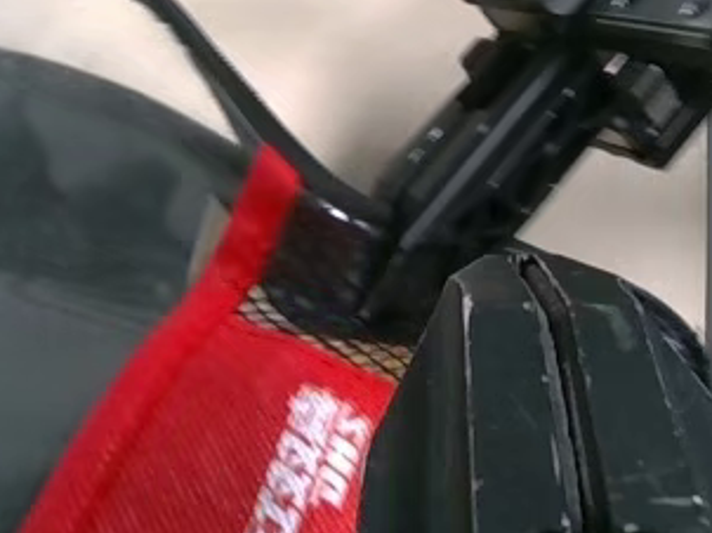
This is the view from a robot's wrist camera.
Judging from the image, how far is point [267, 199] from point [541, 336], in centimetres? around 12.3 cm
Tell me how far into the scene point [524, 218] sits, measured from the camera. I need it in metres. around 0.194 m
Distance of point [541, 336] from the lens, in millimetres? around 74 mm
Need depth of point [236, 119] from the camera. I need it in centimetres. around 22.2 cm
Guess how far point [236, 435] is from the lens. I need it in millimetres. around 164 mm
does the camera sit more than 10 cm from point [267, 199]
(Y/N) Y
